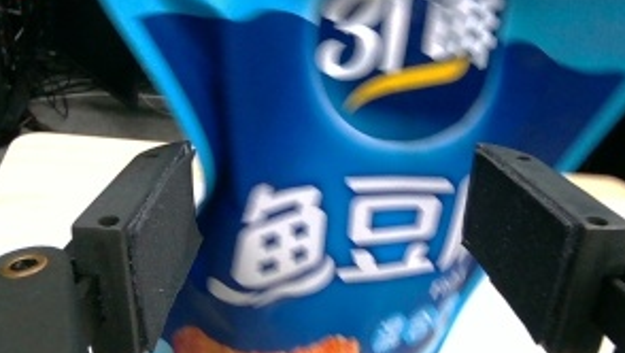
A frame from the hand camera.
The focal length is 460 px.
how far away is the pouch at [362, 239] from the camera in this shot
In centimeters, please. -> Approx. 14.9 cm
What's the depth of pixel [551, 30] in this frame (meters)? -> Approx. 0.154 m
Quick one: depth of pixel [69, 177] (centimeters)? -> Approx. 37.6 cm
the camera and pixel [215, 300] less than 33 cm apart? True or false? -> True
